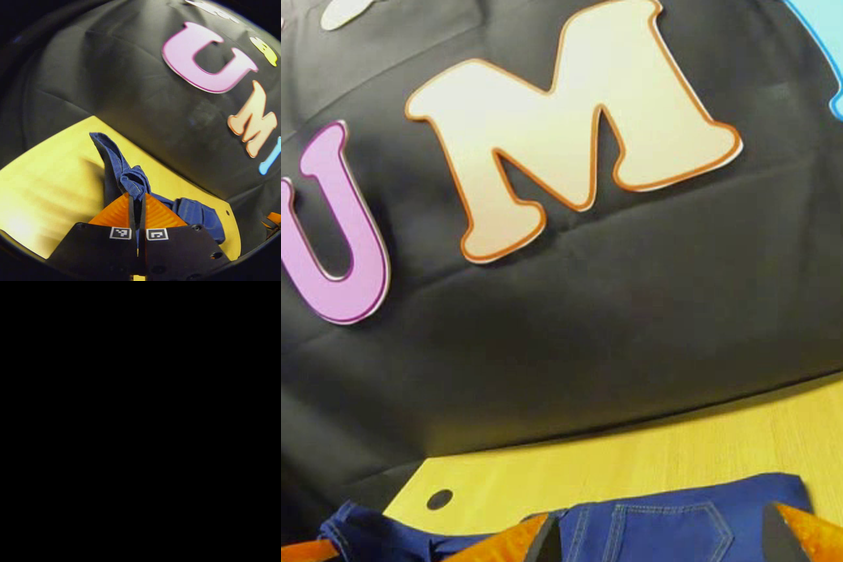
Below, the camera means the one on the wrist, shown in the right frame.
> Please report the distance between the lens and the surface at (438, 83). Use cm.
54.6
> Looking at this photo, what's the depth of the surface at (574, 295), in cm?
56.6
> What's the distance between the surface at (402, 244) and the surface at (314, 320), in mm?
275
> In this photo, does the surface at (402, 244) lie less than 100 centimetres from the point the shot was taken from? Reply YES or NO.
YES
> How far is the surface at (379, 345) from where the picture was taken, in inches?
26.6
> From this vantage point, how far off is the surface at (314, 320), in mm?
695
